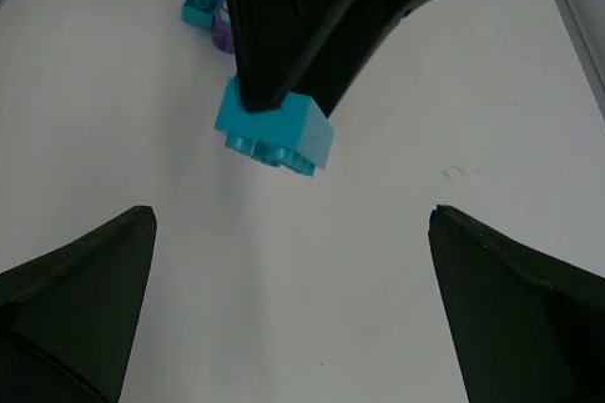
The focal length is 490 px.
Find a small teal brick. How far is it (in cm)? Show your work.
Pixel: (292, 136)
Edge pixels: (265, 164), (282, 104)
Size in pixels = √((282 - 265)² + (164 - 104)²) = 62 px
Actual size ≈ 2.3 cm
Distance = focal length · actual size / size in pixels = 490 · 2.3 / 62 = 18.2 cm
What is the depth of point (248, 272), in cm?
38.9
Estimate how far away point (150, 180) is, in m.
0.403
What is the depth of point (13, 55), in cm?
42.6
